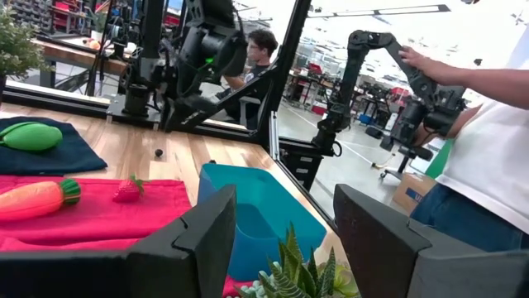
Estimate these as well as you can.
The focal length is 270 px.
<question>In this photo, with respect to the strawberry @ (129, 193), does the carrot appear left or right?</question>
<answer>left</answer>
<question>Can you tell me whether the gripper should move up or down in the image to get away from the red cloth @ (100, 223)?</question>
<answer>up</answer>
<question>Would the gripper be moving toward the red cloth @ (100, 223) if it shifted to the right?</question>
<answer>no</answer>
